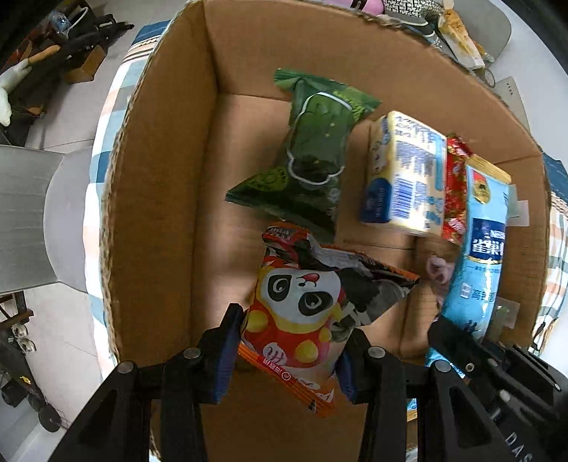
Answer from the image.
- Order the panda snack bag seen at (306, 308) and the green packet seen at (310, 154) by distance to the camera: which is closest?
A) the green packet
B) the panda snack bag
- B
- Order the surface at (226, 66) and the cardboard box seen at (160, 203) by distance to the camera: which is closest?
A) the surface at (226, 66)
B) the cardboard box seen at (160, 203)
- B
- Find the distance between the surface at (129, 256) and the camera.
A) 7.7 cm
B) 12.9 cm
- A
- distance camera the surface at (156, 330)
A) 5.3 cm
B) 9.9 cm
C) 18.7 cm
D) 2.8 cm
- B
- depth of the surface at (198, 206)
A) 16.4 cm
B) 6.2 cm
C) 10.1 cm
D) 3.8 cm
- A
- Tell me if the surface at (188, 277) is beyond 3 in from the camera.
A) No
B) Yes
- B
